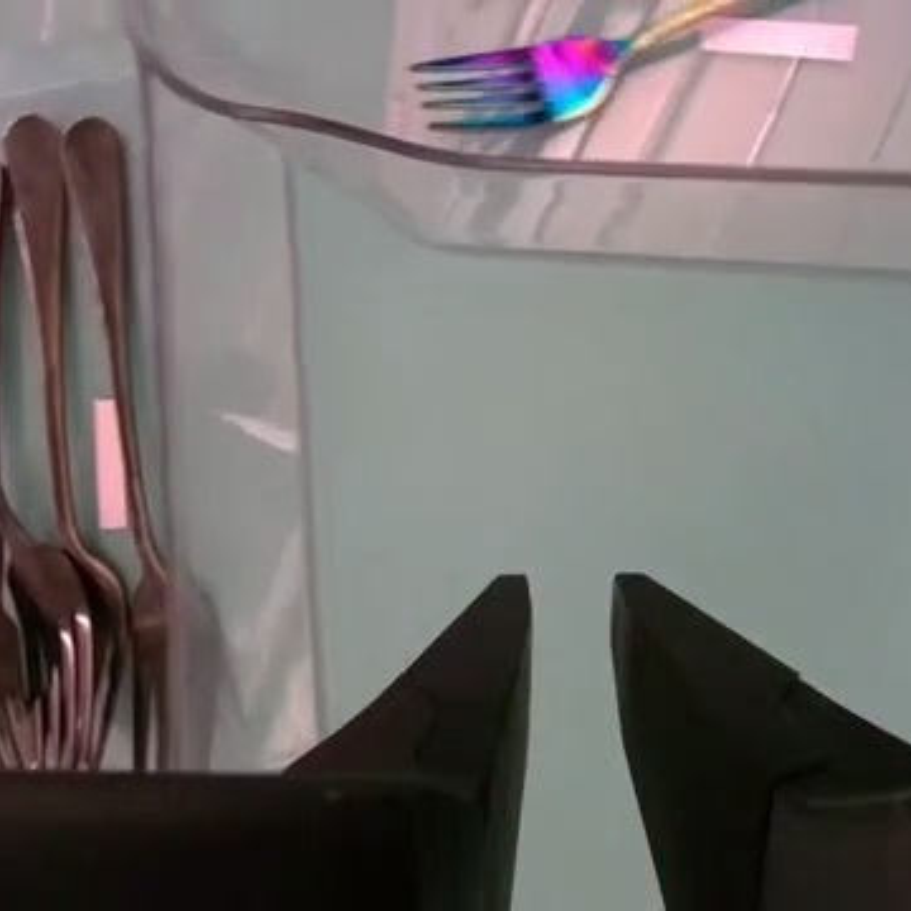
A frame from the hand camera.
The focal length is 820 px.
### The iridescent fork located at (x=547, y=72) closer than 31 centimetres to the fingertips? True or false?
True.

